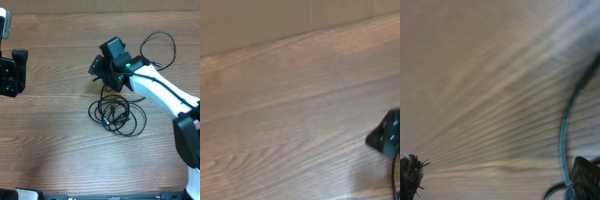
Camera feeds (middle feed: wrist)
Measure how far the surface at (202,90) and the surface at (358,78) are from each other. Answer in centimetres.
around 33.5 cm
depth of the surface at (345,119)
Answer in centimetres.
around 65.0 cm
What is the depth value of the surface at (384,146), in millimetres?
around 425 mm
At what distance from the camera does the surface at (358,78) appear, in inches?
around 27.4 in
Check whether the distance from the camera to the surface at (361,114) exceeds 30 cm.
yes
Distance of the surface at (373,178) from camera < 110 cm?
yes
